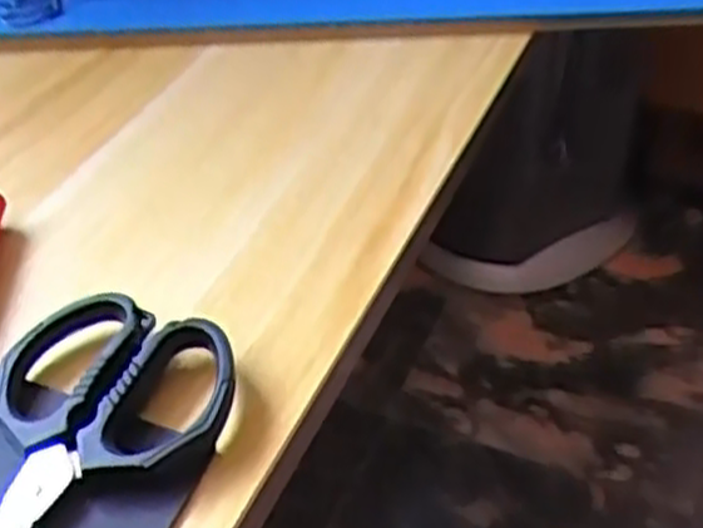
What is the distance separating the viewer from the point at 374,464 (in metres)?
1.29

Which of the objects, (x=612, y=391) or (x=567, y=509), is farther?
(x=612, y=391)

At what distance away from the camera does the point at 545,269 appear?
156.6 cm

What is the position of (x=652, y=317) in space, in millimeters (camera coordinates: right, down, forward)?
(482, 86, 1551)

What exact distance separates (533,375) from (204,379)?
1.17m

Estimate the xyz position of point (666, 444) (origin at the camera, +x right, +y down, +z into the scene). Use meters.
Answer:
(0.423, 0.243, 1.304)

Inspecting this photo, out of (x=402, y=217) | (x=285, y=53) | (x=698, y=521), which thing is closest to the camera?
(x=402, y=217)

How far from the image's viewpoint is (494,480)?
1236 millimetres

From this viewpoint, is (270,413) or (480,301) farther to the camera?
(480,301)

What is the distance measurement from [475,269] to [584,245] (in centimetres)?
21.8

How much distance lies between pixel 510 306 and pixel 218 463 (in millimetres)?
1311

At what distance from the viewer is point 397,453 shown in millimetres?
1287

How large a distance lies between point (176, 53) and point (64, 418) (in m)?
0.20

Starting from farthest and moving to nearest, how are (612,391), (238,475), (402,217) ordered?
(612,391) > (402,217) > (238,475)

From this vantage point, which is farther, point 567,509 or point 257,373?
point 567,509

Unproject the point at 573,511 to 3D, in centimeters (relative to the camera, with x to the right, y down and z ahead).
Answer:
(27.3, 30.4, 119.2)

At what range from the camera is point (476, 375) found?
55.41 inches

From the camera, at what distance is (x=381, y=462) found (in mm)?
1281

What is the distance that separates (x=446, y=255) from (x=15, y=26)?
123.0 centimetres

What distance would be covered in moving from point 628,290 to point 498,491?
469 mm

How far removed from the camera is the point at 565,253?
1.60 metres

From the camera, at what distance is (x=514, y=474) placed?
1.25 meters

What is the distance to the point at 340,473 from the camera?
1.28 m
